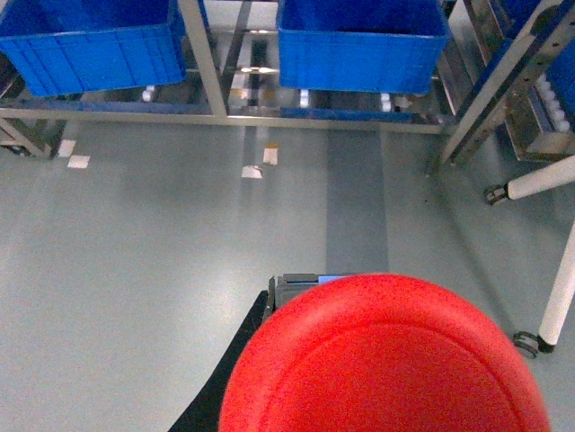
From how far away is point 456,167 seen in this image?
121.7 centimetres

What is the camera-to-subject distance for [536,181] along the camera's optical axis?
96.4 cm

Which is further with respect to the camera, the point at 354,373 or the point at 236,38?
the point at 236,38

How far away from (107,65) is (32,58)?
6.55 inches

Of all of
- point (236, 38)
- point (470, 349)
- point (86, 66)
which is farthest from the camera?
point (236, 38)

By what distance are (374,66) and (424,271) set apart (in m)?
0.594

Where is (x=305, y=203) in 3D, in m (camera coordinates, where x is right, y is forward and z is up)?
(0.039, 1.169, 0.071)

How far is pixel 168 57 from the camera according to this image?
957mm

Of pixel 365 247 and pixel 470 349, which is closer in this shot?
pixel 470 349

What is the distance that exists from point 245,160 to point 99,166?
1.629ft

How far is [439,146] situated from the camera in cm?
107.6

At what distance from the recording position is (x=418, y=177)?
120.4cm

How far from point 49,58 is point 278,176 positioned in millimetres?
684

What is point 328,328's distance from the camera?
0.088 m

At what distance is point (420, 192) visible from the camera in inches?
46.52

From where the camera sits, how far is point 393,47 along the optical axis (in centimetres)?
89.9

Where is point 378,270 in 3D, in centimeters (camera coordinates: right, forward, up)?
(25.1, 107.9, -13.2)

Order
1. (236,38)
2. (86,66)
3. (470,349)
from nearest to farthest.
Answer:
(470,349) → (86,66) → (236,38)

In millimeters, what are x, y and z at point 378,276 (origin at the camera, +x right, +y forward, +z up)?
(21, 89, -12)

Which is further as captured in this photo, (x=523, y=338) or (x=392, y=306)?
(x=523, y=338)

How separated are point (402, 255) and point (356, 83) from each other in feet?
1.685

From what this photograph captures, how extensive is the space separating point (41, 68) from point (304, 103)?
679 millimetres

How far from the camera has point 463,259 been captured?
1.089 m
